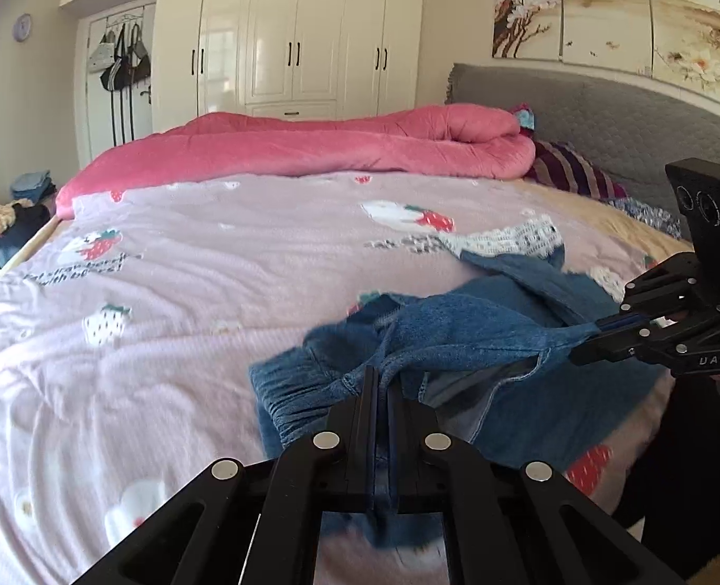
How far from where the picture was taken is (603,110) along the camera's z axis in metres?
1.02

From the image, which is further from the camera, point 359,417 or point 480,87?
point 480,87

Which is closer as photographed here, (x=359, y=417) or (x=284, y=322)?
(x=359, y=417)

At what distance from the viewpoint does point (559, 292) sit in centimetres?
30.6

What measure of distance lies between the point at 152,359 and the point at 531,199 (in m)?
0.84

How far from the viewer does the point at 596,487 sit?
6.48 inches

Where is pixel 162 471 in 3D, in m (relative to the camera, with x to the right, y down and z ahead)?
(-0.129, 0.113, 0.155)

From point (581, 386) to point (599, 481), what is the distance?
86 mm

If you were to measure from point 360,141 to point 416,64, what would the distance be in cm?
255.5

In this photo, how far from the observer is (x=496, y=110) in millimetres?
1085

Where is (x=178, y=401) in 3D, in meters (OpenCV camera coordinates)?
(-0.136, 0.079, 0.203)

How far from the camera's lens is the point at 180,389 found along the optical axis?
0.701ft

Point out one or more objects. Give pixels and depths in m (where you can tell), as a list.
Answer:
- rolled pink blanket [328, 145]: 0.738 m
- gathered elastic waistband [296, 386]
- bed [170, 291]: 0.324 m

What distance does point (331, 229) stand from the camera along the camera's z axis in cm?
47.8

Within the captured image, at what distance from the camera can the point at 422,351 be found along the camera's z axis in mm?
128

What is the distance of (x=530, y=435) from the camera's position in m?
0.19

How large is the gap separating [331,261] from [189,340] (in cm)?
20.0

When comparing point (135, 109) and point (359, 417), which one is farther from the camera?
point (135, 109)
